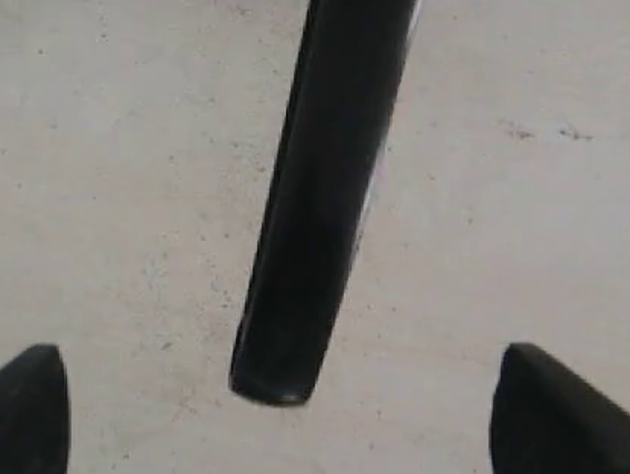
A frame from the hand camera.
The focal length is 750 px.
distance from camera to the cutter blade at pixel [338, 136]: 9.5 centimetres.
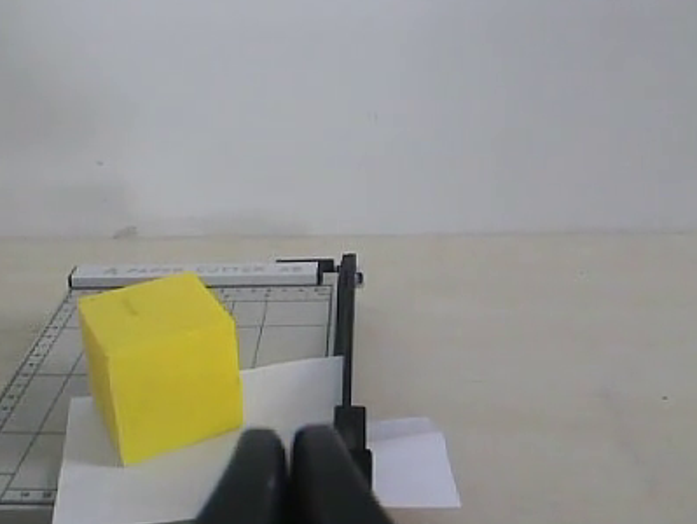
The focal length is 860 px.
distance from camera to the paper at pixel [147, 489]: 37.9 centimetres.
